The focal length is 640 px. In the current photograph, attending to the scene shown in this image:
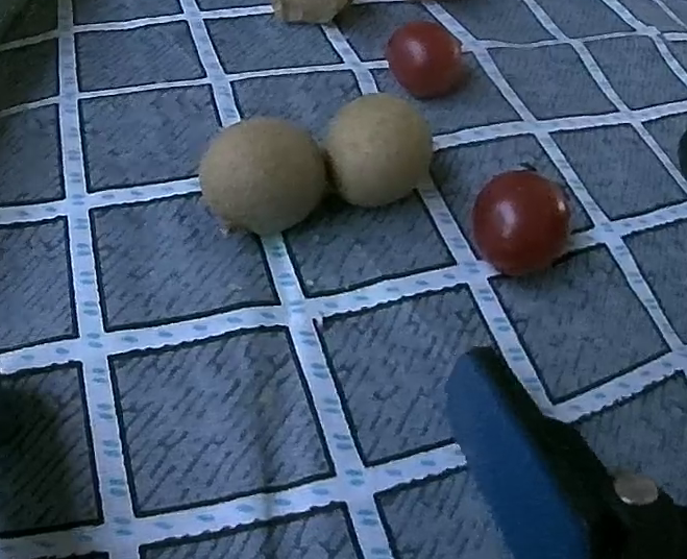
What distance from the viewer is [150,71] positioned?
173 mm

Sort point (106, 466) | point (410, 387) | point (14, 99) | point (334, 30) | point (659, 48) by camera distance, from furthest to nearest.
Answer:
point (659, 48) > point (334, 30) > point (14, 99) > point (410, 387) > point (106, 466)

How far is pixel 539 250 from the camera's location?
0.453 ft

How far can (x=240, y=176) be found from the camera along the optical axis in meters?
0.130

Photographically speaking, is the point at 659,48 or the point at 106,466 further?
the point at 659,48

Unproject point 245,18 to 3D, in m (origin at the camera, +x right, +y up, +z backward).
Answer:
(-0.031, 0.085, -0.196)

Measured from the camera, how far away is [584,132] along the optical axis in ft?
0.598

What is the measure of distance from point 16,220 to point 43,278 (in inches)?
0.76

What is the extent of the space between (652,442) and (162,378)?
0.341ft

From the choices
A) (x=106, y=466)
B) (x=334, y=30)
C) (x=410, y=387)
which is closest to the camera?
(x=106, y=466)

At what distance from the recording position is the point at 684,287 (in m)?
0.152

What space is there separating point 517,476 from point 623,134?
136mm

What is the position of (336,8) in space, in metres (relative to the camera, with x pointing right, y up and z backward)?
(0.000, 0.086, -0.193)

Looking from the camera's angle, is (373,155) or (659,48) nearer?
(373,155)

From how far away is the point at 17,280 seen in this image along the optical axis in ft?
0.413

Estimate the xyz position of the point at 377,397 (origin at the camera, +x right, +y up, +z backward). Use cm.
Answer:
(0.7, -2.3, -12.5)

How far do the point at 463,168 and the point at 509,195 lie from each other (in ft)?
0.098

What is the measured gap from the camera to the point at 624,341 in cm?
14.1

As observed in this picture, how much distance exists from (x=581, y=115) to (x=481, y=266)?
0.074 metres

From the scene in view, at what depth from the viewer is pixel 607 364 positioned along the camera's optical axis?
0.136 m

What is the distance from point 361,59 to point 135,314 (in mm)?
110

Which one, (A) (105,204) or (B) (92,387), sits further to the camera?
(A) (105,204)

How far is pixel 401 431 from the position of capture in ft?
0.398
